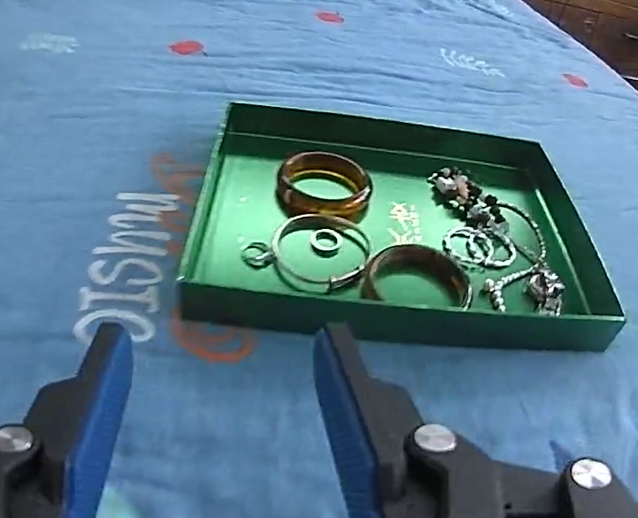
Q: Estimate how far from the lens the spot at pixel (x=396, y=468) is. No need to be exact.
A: Roughly 0.08 metres
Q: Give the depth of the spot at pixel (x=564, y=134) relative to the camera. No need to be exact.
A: Roughly 0.59 metres
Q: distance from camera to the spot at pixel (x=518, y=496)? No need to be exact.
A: Roughly 0.08 metres
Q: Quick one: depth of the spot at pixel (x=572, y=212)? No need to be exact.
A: Roughly 0.42 metres
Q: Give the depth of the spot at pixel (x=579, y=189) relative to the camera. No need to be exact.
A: Roughly 0.50 metres
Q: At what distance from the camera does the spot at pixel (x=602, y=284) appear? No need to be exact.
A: Roughly 0.36 metres
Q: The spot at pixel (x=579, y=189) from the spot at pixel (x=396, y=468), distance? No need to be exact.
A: Roughly 0.50 metres
